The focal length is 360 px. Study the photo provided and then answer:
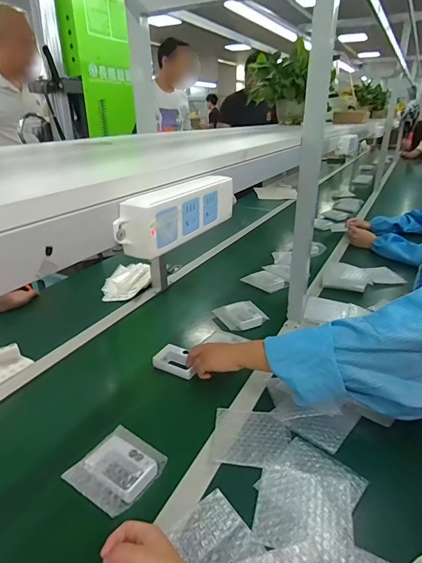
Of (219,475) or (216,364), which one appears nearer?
(219,475)

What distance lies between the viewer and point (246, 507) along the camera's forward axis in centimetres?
48.8

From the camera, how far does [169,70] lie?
2186 mm

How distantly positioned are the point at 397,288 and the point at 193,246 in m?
0.70

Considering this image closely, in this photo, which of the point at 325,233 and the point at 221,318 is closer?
the point at 221,318

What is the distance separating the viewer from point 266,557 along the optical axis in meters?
0.43

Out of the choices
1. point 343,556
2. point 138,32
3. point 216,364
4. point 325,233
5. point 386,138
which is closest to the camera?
point 343,556

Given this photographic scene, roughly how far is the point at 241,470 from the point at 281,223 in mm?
1122

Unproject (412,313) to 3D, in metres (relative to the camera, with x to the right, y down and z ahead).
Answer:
(0.314, 0.049, 0.559)

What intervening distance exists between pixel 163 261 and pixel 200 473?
646mm

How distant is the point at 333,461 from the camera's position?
1.814 ft

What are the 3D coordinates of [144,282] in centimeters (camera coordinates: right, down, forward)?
(-20.3, 0.3, 109.3)

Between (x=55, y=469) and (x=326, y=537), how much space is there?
1.370 ft

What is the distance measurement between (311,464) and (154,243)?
0.43 m

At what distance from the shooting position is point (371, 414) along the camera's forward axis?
24.44 inches

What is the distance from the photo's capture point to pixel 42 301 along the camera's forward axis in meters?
1.04

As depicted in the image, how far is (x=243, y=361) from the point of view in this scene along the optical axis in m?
0.67

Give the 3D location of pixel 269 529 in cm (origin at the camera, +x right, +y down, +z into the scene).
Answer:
(7.5, 32.0, 46.3)

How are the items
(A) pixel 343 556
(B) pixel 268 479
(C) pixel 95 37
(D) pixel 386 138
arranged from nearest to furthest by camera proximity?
(A) pixel 343 556
(B) pixel 268 479
(C) pixel 95 37
(D) pixel 386 138

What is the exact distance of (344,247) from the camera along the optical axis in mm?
1402

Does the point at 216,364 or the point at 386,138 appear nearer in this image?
the point at 216,364

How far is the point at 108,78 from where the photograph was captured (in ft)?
4.24

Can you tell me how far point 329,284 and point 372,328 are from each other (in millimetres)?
506
